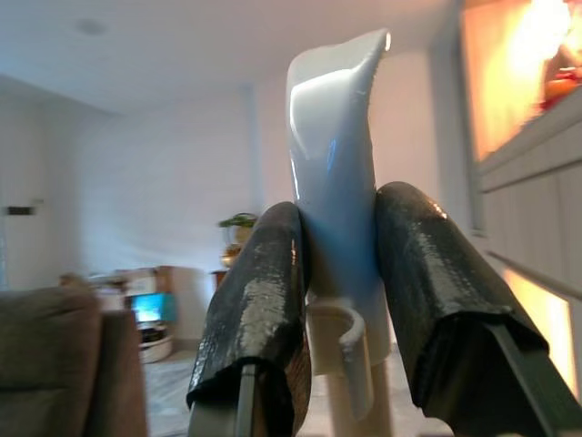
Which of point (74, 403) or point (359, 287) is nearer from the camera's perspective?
point (359, 287)

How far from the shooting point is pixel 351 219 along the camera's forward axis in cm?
8.5

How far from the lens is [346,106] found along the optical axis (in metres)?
0.09

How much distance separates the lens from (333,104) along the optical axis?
91 mm

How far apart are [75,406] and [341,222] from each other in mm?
1009

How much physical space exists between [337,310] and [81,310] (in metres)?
0.99

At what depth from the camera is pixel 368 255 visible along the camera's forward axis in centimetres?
8.3

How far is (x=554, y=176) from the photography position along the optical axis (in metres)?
0.96

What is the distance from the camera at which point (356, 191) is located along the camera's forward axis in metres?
0.09

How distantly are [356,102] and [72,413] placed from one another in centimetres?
102.7

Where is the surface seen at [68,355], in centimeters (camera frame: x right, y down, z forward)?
(-51.6, 32.7, 84.8)

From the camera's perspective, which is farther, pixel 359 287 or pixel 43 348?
pixel 43 348

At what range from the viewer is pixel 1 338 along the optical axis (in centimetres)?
83.2

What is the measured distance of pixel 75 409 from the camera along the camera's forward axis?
841 millimetres

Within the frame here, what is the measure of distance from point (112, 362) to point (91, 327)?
108 millimetres

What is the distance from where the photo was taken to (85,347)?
88.0 cm

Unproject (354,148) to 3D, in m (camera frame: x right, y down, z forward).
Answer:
(0.015, -0.016, 0.091)

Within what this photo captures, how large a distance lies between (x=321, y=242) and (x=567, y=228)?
3.457 feet

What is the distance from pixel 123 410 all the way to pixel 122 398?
0.096ft

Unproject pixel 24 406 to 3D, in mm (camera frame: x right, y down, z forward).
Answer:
(-584, 420, 804)
